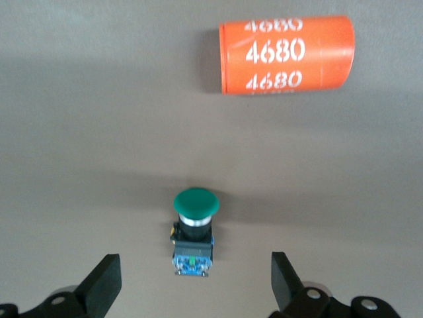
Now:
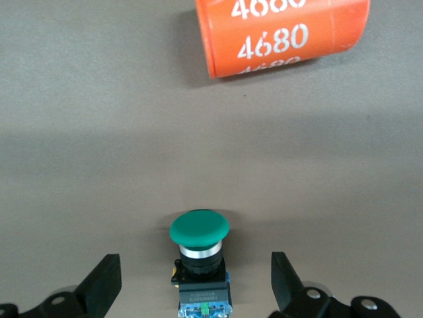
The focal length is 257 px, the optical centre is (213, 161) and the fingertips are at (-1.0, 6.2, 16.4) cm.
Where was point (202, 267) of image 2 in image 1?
[194, 232]
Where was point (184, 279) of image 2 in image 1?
[179, 238]
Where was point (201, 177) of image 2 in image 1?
[203, 163]
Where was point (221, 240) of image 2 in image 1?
[211, 215]
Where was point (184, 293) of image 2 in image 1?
[178, 247]
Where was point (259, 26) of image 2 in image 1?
[265, 68]
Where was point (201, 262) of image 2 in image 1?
[195, 229]
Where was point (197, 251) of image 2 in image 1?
[192, 220]
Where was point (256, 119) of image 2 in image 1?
[254, 126]
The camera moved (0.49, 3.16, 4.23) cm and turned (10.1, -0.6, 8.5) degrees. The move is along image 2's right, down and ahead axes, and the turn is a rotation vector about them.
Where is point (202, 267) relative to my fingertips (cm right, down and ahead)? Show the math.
In image 1: (194, 232)
Lens distortion: small, but the point shifts too little to triangulate reliably
Estimated depth ≈ 16.8 cm
Right of the camera = (x - centre x) · depth / focal length = (202 - 213) · 16.8 / 257 = -0.7 cm
Down from the camera = (y - centre y) · depth / focal length = (267 - 161) · 16.8 / 257 = 6.9 cm
Offset = (right, down, depth) - fingertips = (-0.7, 6.9, 16.8) - (-1.0, 6.2, 16.4) = (0.3, 0.7, 0.4) cm
Between the fingers? yes
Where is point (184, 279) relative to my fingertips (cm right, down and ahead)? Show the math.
In image 1: (179, 238)
Lens distortion: small, but the point shifts too little to triangulate reliably
Estimated depth ≈ 17.3 cm
Right of the camera = (x - centre x) · depth / focal length = (184 - 213) · 17.3 / 257 = -2.0 cm
Down from the camera = (y - centre y) · depth / focal length = (279 - 161) · 17.3 / 257 = 7.9 cm
Offset = (right, down, depth) - fingertips = (-2.0, 7.9, 17.3) - (-1.0, 6.2, 16.4) = (-1.0, 1.7, 0.9) cm
Between the fingers? no
